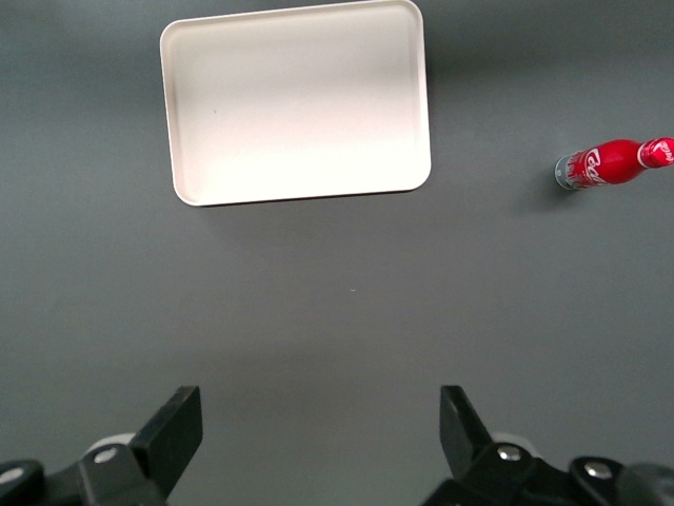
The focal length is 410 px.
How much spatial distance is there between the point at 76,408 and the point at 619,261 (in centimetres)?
85.9

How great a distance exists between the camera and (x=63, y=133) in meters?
0.613

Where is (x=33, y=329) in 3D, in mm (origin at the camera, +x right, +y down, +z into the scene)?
(-488, 120, 635)

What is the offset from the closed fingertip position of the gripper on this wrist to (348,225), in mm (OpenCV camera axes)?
(19, -95, 444)

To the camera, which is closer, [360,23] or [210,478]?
[360,23]

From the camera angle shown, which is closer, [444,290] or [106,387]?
[444,290]

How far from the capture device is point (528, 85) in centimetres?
57.2

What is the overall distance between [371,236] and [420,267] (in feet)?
0.280

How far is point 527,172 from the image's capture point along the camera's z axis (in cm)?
58.0

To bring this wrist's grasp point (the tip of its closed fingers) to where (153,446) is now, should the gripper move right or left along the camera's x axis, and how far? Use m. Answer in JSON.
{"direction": "left", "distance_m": 0.041}

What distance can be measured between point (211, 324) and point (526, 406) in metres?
0.489

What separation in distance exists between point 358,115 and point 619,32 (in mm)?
379

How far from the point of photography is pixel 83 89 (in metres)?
0.607

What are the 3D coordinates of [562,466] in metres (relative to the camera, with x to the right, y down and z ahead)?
(0.331, 0.318, 0.601)

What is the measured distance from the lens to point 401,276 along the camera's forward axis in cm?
59.9

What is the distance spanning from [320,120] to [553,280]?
1.348 ft

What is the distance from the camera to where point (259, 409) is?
623 millimetres

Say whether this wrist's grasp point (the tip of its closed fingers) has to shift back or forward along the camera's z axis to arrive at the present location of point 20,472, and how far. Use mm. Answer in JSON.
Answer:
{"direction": "back", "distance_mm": 60}

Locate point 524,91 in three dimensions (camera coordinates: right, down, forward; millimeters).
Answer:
(261, -231, 573)

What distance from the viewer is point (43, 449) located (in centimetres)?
64.7

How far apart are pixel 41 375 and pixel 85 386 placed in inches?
2.92

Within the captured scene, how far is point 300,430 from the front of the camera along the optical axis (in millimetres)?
621

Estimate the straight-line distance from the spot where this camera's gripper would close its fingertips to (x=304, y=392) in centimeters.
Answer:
49.1

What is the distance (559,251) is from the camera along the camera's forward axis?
58.4 cm

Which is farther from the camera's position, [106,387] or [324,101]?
[106,387]
